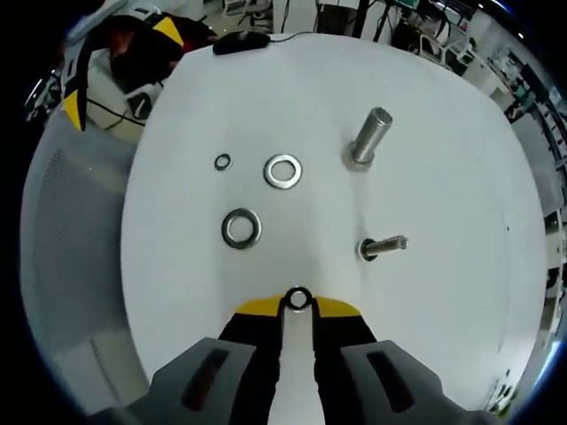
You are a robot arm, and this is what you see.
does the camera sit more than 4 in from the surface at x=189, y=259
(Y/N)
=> Y
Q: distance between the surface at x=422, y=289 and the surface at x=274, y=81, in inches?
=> My estimate is 11.7 in.
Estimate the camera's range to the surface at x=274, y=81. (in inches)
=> I'd estimate 8.0 in.
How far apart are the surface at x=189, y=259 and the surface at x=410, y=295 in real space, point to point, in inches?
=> Looks like 8.1 in.
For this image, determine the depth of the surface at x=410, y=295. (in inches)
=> The surface at x=410, y=295 sits about 5.5 in away.
